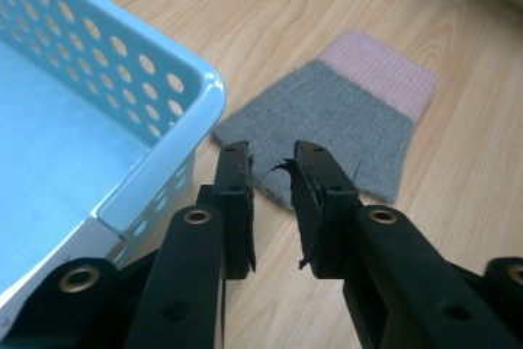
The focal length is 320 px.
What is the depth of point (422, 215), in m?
0.20
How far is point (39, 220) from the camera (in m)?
0.16
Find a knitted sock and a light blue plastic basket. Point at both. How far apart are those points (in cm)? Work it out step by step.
Knitted sock: at (346, 105), depth ≈ 21.2 cm
Light blue plastic basket: at (83, 103), depth ≈ 19.3 cm
Offset in the image plane ≈ 16.7 cm
Depth offset = 21.2 − 19.3 = 1.9 cm
Total distance = √(offset in the image plane² + depth offset²) = √(16.7² + 1.9²) = 16.8 cm
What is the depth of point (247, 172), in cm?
9.4
